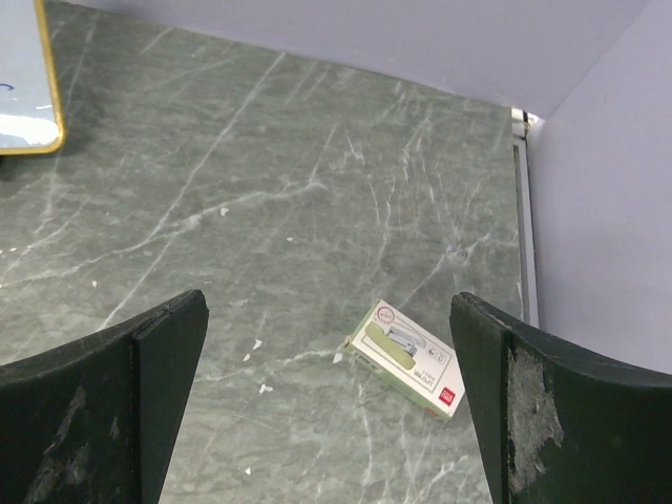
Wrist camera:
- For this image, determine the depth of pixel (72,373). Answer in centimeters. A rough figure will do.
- Approx. 7 centimeters
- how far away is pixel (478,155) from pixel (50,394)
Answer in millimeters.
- Approx. 538 millimeters
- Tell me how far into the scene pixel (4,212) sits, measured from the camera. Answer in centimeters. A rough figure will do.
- Approx. 40 centimeters
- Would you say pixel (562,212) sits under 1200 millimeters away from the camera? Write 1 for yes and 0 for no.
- 1
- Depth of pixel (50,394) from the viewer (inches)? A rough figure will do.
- Approx. 3 inches
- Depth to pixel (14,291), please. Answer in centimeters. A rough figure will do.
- Approx. 37 centimeters
